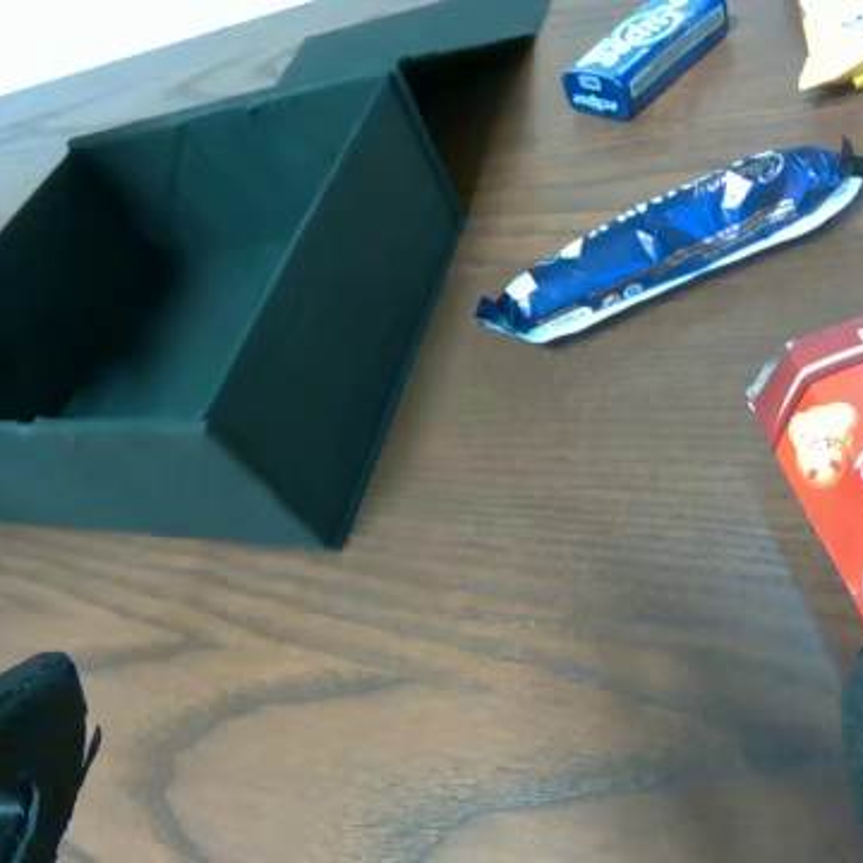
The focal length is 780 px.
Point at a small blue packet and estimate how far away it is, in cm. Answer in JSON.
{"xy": [741, 212], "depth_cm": 27.6}
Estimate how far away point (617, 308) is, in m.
0.287
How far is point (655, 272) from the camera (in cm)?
28.2
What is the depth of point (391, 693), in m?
0.238
